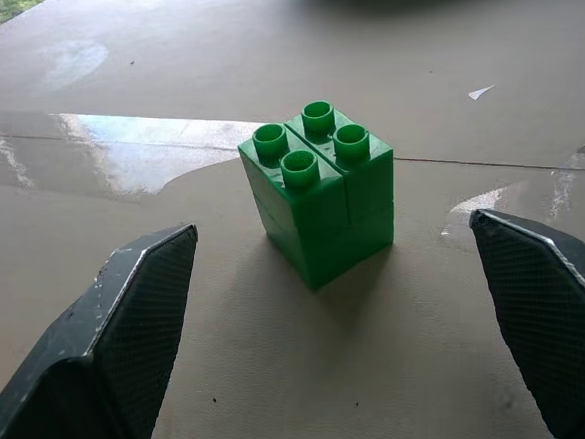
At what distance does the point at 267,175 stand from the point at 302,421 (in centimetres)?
6.6

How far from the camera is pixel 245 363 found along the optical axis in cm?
11.8

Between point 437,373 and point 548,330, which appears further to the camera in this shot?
point 437,373

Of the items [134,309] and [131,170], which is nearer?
[134,309]

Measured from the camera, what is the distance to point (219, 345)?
0.124m

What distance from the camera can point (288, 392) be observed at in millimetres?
109

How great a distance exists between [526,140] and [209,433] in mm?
164

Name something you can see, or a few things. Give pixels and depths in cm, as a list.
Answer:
- glossy tape strip (111, 147): 23.2 cm
- green cube (318, 189): 10.3 cm

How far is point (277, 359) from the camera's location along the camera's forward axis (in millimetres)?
117

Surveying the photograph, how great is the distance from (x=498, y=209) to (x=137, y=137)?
19.6 cm

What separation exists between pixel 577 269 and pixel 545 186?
95 mm

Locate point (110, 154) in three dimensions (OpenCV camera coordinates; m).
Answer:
(-0.104, -0.037, 0.227)

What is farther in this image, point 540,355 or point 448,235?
point 448,235

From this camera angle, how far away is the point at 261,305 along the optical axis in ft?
0.433

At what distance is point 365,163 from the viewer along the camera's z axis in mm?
105

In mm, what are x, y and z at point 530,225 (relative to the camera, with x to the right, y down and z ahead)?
(50, 1, 82)

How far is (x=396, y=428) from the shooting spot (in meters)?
0.097

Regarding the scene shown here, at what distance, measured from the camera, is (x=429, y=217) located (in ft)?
0.477
